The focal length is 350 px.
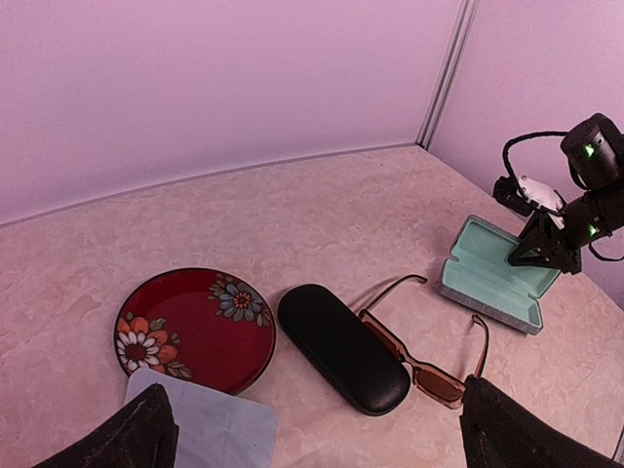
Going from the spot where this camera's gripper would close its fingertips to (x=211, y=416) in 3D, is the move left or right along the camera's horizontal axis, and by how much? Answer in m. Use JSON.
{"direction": "left", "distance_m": 0.086}

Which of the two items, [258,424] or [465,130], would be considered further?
[465,130]

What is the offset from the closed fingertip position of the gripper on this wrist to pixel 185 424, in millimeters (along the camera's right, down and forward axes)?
(-106, 106, 146)

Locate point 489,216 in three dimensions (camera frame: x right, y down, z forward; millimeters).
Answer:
(354, -35, 628)

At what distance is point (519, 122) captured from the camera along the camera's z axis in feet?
2.174

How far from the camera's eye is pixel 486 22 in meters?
0.641

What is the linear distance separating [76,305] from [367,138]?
668 mm

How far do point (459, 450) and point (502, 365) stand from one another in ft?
0.440

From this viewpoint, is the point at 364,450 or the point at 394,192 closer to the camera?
the point at 364,450

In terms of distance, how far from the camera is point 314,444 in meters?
0.261

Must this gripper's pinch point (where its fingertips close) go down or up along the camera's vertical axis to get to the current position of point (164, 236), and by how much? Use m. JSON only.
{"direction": "up", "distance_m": 0.048}

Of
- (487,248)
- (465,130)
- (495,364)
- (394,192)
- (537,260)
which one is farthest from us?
(465,130)

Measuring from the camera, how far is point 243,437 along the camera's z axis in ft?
0.830

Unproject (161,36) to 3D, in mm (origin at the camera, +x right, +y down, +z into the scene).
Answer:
(-208, -271, 386)

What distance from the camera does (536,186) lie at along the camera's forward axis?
348 millimetres

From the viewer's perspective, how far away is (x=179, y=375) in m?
0.279

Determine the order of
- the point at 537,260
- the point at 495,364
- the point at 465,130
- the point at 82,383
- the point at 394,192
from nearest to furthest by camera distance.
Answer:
1. the point at 82,383
2. the point at 495,364
3. the point at 537,260
4. the point at 394,192
5. the point at 465,130

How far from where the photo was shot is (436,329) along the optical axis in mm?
386

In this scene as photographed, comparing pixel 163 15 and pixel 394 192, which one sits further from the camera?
pixel 394 192

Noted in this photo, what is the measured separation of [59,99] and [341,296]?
0.455m

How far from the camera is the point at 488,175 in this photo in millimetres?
771

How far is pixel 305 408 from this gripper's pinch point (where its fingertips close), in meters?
0.221

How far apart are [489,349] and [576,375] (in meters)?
0.155

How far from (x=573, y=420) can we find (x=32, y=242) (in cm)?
73.9

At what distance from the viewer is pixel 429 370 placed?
0.983 feet

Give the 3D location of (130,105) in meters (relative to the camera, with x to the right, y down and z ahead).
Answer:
(-0.262, -0.185, 0.423)

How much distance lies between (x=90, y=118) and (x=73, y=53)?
10.0 cm
